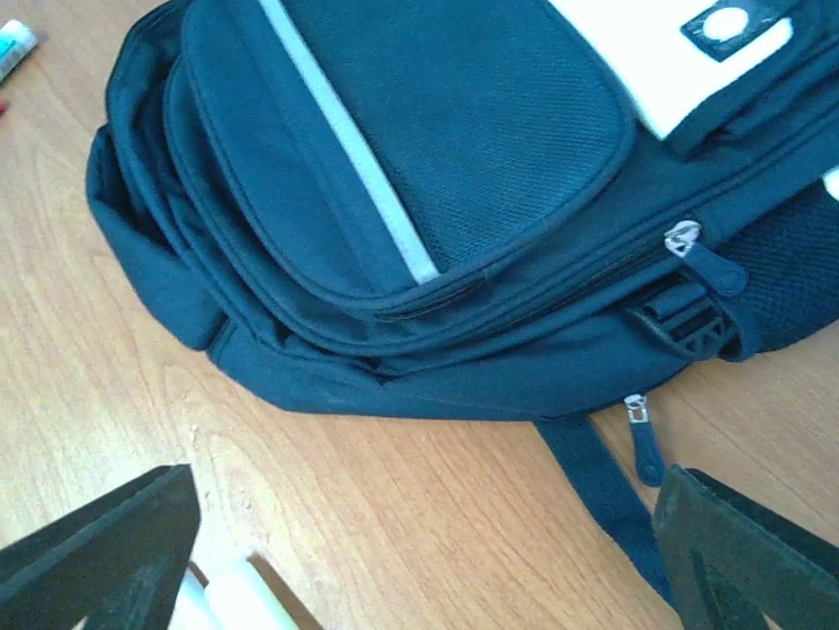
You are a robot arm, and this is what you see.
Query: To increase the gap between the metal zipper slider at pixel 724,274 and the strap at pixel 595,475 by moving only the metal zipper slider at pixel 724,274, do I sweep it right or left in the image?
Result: Right.
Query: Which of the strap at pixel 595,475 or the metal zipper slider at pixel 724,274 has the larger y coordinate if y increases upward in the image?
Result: The metal zipper slider.
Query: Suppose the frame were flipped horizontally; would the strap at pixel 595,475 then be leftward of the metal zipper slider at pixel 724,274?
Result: No.
